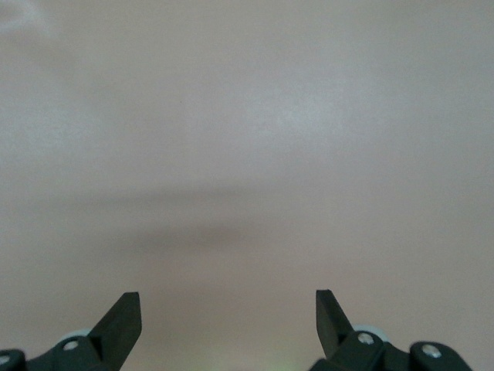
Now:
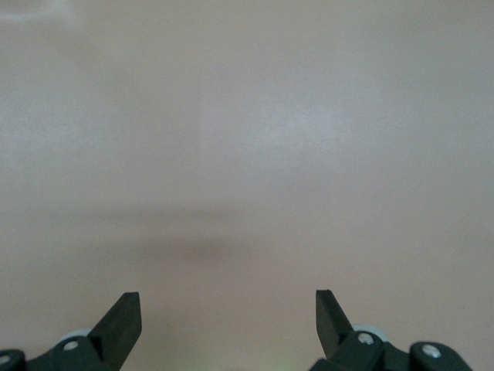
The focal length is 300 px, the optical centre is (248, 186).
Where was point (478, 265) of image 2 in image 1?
[481, 257]
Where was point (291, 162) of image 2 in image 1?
[281, 162]
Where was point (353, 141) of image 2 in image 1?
[345, 135]
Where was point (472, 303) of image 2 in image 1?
[475, 295]
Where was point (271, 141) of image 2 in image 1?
[259, 141]
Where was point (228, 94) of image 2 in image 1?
[212, 95]
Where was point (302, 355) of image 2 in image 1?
[303, 354]
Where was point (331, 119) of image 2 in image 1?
[321, 114]
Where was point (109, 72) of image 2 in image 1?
[88, 79]
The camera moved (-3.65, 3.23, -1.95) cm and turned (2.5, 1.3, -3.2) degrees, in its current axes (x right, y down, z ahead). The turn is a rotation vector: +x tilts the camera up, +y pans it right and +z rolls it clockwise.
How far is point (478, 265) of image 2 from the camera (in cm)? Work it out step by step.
Match in image 1: (481, 257)
Lens distortion: small
Corrected for the turn = (481, 257) rotated by (-2.5, -1.3, 3.2) degrees = (468, 282)
Parallax in y = 282 - 265 = 17 px
Pixels from centre = 282 - 186 = 96 px
Depth = (focal length × move down - pixels from centre × move ahead) / parallax = (300 × 3.23 - 96 × (-1.95)) / 17 = (969 - (-187.2)) / 17 = 1156.2 / 17 = 68.0 cm
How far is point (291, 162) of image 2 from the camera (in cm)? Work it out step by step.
Match in image 1: (281, 162)
Lens distortion: small
Corrected for the turn = (281, 162) rotated by (-2.5, -1.3, 3.2) degrees = (275, 177)
Parallax in x = 275 - 291 = -16 px
Pixels from centre = 275 - 248 = 27 px
Depth = (focal length × move right - pixels from centre × move ahead) / parallax = (300 × (-3.65) - 27 × (-1.95)) / (-16) = (-1095 - (-52.65)) / (-16) = -1042.35 / (-16) = 65.1 cm
